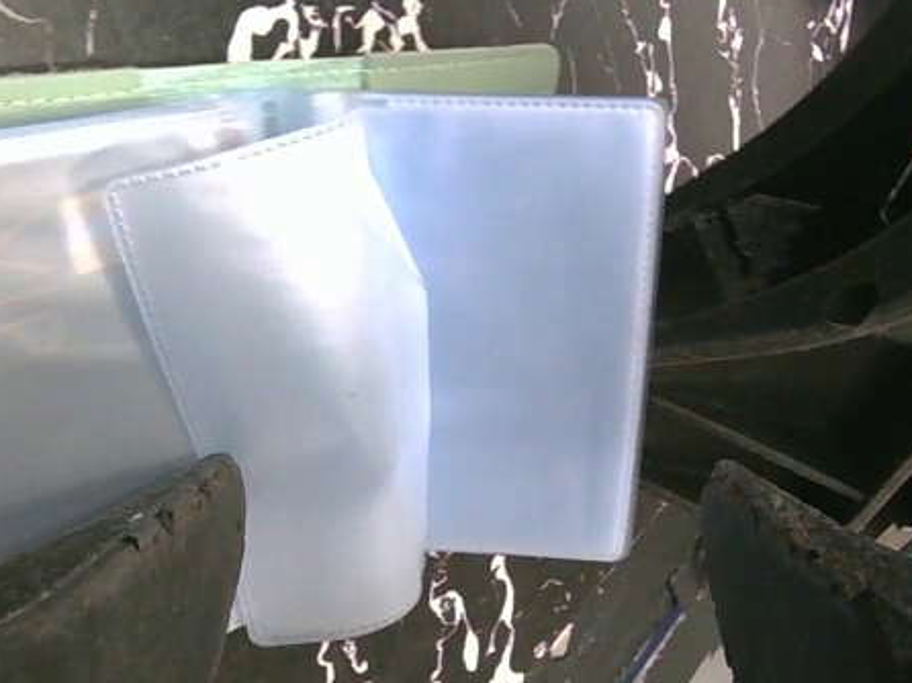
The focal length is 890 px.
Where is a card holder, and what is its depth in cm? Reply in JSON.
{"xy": [272, 275], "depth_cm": 13.5}
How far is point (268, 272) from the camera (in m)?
0.14
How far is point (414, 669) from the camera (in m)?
0.23
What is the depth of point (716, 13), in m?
0.28
